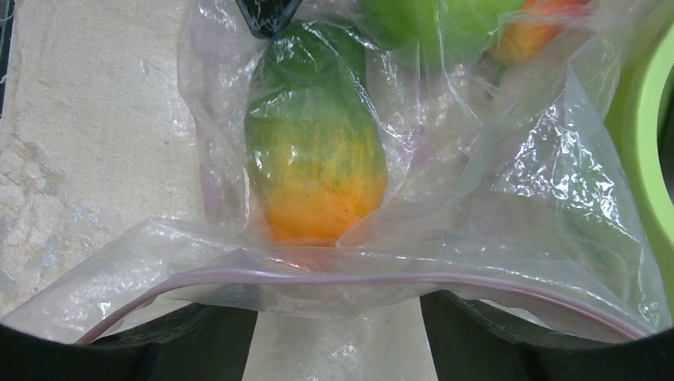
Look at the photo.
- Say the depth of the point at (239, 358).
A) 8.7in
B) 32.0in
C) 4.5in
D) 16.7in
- C
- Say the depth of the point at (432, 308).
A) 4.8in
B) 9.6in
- A
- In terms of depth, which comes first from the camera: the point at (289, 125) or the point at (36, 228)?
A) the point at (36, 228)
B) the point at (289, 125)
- B
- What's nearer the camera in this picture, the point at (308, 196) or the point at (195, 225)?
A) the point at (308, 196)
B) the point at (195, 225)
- A
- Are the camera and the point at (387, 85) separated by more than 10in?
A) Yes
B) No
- B
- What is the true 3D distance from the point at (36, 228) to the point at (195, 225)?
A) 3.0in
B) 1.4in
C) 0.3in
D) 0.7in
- A
